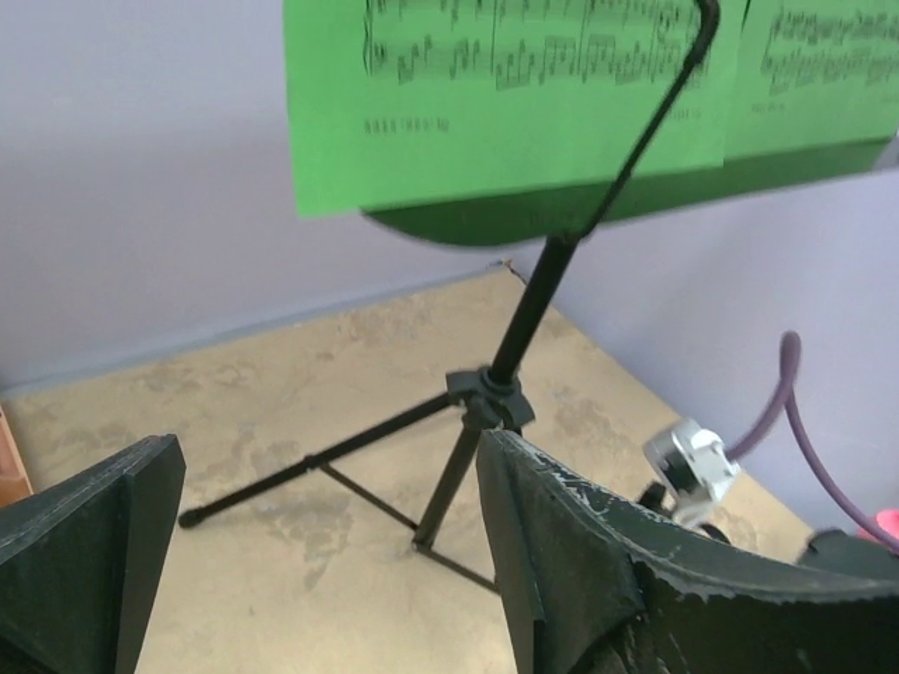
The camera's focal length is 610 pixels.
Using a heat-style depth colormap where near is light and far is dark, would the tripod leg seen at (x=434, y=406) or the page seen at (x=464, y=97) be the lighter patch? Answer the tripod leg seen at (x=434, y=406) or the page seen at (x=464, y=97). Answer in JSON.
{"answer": "the page"}
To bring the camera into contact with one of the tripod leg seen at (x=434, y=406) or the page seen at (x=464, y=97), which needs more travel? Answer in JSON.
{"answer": "the tripod leg"}
